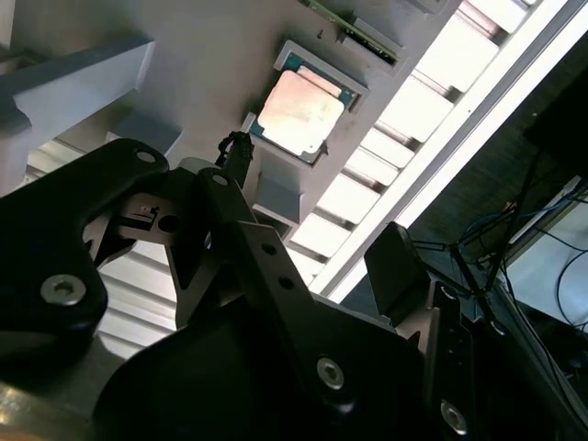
- How far back from the lens is the cpu at column 301, row 102? In inches, please. Use a full sentence.
- From the look of it, the cpu at column 301, row 102 is 8.5 inches from the camera.
- Tell me how far into the scene the spot at column 297, row 152 sits, measured from the camera. In inches, please. Use a full sentence.
- In camera coordinates, the spot at column 297, row 152 has a depth of 9.3 inches.
- Could you estimate how far the spot at column 104, row 120 is from the camera? In inches, please. Use a full sentence.
- The spot at column 104, row 120 sits 9.6 inches from the camera.
